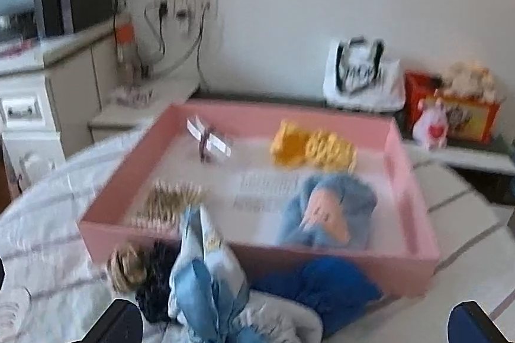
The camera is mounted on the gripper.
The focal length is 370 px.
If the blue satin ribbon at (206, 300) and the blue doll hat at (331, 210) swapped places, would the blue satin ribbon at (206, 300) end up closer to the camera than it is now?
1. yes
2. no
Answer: 2
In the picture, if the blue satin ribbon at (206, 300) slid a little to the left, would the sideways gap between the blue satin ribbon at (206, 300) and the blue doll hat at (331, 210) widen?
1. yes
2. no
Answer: 1
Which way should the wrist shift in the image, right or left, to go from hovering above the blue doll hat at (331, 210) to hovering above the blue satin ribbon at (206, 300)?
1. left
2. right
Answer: 1
